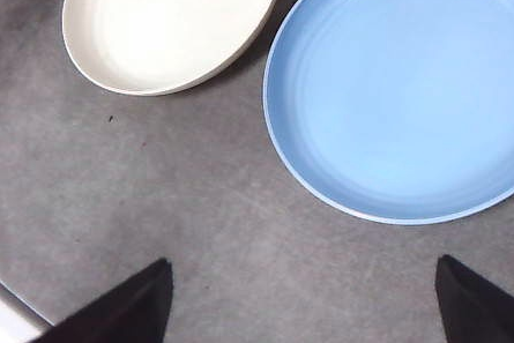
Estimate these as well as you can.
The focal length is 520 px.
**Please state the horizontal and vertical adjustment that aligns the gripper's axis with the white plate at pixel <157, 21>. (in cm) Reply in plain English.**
Jog 12.2 cm left and 1.4 cm up.

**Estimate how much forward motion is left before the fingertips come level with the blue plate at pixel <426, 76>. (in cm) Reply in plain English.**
Still 23.4 cm.

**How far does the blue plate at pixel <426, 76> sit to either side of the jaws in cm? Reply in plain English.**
8.1 cm right or so.

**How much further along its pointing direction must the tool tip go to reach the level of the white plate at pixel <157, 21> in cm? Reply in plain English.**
Roughly 34.1 cm ahead of the tips.

